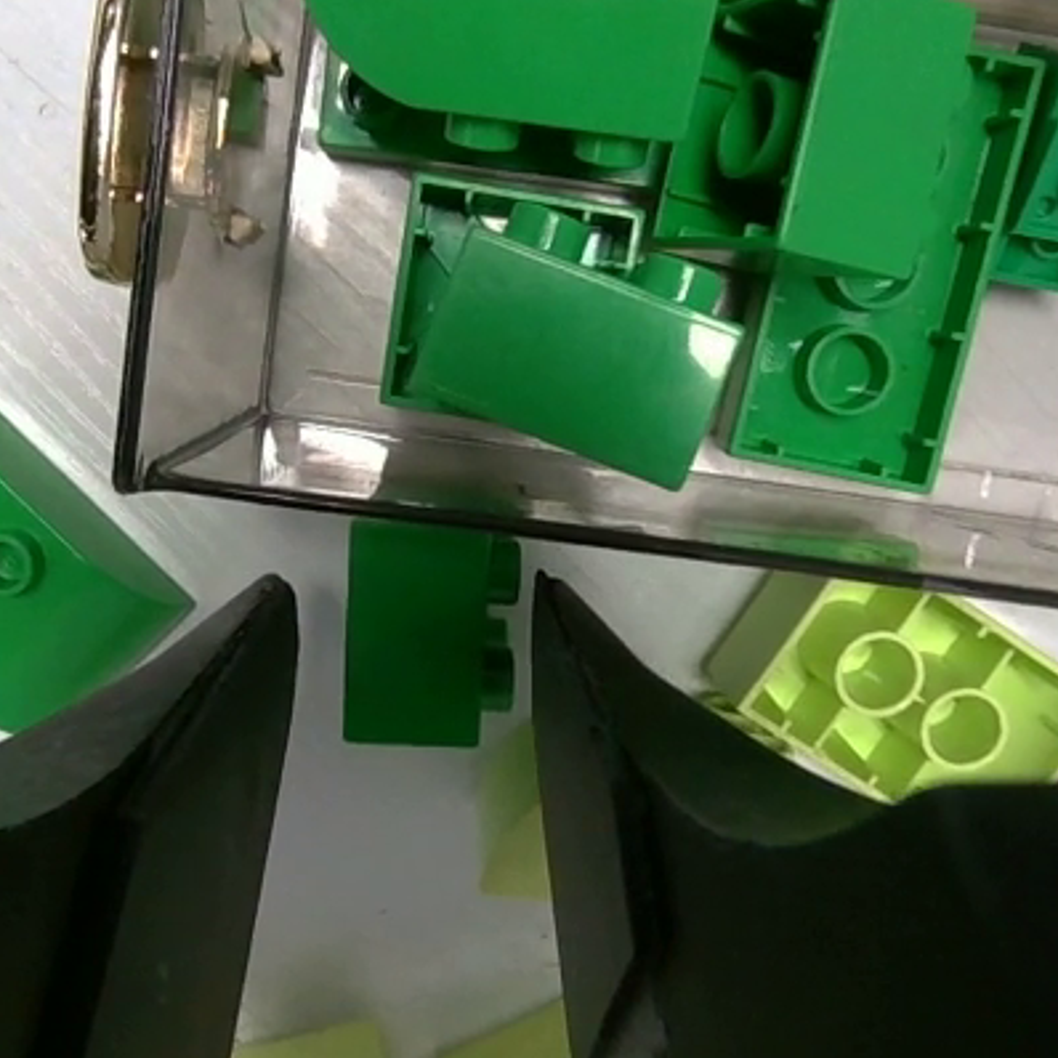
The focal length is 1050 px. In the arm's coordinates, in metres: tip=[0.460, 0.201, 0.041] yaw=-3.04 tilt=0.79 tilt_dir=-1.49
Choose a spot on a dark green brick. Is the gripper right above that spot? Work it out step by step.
Dark green brick: pixel (429, 631)
Where the gripper would land: (411, 601)
Gap right in the image ≈ 0.003 m
Gap up in the image ≈ -0.002 m
Image right, in the arm's axes = (cos(yaw), sin(yaw)) = (cos(-3.04), sin(-3.04)) = (-0.995, -0.101)
Image up, in the arm's axes = (-sin(yaw), cos(yaw)) = (0.101, -0.995)
Move = gap right × image right + gap up × image up = 0.003 × (-0.995, -0.101) + (-0.002) × (0.101, -0.995) = (-0.003, 0.002) m
Target = tip + move = (0.460, 0.201) + (-0.003, 0.002) = (0.457, 0.203) m
Distance to move = √((-0.003)² + 0.002²) = 0.004 m
Lined up (within 0.02 m)? 0.004 < 0.02, so yes
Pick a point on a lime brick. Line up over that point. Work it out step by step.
Lime brick: pixel (907, 684)
Where the gripper would land: (411, 601)
Gap right in the image ≈ 0.074 m
Gap up in the image ≈ -0.013 m
Image right, in the arm's axes = (cos(yaw), sin(yaw)) = (cos(-3.04), sin(-3.04)) = (-0.995, -0.101)
Image up, in the arm's axes = (-sin(yaw), cos(yaw)) = (0.101, -0.995)
Move = gap right × image right + gap up × image up = 0.074 × (-0.995, -0.101) + (-0.013) × (0.101, -0.995) = (-0.075, 0.005) m
Target = tip + move = (0.460, 0.201) + (-0.075, 0.005) = (0.385, 0.206) m
Distance to move = √((-0.075)² + 0.005²) = 0.075 m
Lined up to begin with (within 0.02 m)? 0.075 ≥ 0.02, so no
